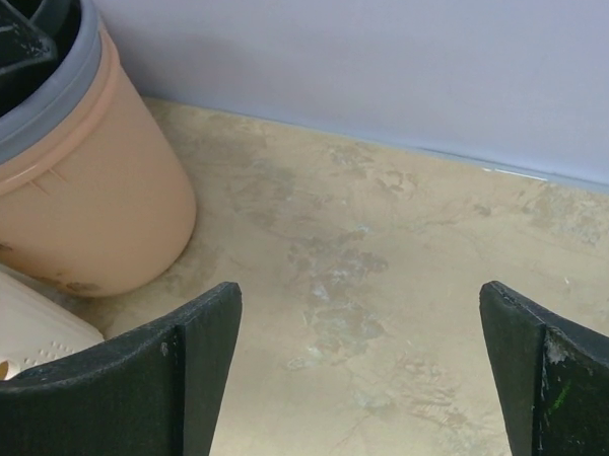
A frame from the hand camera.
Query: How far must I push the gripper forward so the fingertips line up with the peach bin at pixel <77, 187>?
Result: Around 17.8 centimeters forward.
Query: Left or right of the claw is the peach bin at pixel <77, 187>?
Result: I'd say left.
